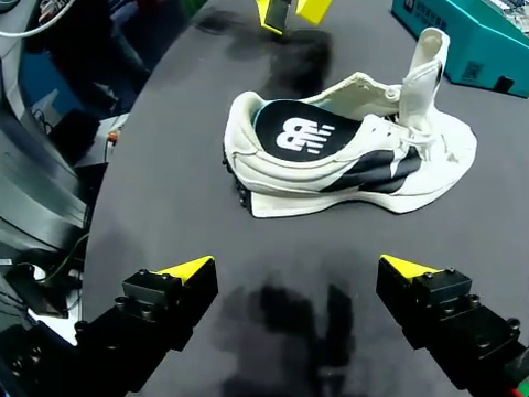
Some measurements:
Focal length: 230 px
Check this for me: is the white logo at 300,135 wider than 79 millimeters? Answer: no
For the shoe at 308,154 to reach the location of the white logo at 300,135, what distances along the camera's left/right, up/down and forward/back are needed? Measure in millimeters. A rough figure will do. Answer: left: 6 millimeters; up: 18 millimeters; forward: 5 millimeters
